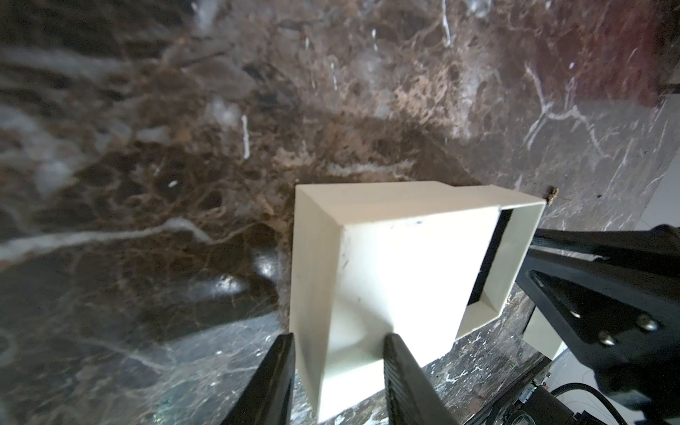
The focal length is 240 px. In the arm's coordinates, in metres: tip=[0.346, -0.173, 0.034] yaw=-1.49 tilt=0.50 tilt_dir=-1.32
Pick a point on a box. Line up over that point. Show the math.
Box: at (390, 244)
Going straight down, the gripper lands at: (336, 347)
Gap right in the image ≈ 0.013 m
Gap up in the image ≈ 0.046 m
Image right, in the arm's axes = (cos(yaw), sin(yaw)) = (cos(-1.49), sin(-1.49)) = (0.081, -0.997)
Image up, in the arm's axes = (-sin(yaw), cos(yaw)) = (0.997, 0.081)
Move = gap right × image right + gap up × image up = 0.013 × (0.081, -0.997) + 0.046 × (0.997, 0.081) = (0.047, -0.009) m
Goal = tip + move = (0.346, -0.173) + (0.047, -0.009) = (0.393, -0.182) m
Length of the move = √(0.047² + (-0.009)²) = 0.048 m
Lined up before moving (within 0.02 m)? 0.048 ≥ 0.02, so no
